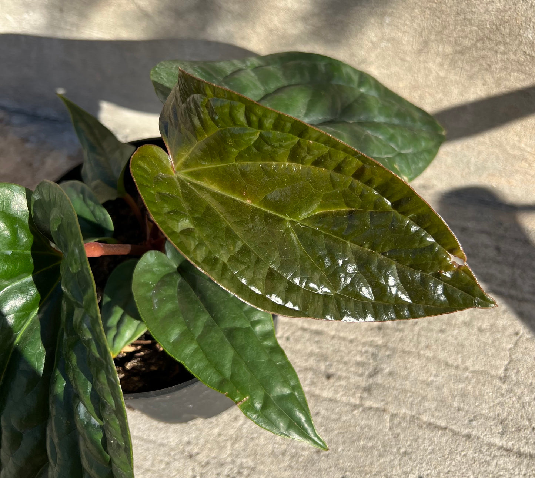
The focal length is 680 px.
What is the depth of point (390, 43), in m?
0.424
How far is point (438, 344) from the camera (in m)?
0.456
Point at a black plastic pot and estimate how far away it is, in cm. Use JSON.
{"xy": [179, 394], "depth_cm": 36.5}
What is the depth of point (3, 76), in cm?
51.2
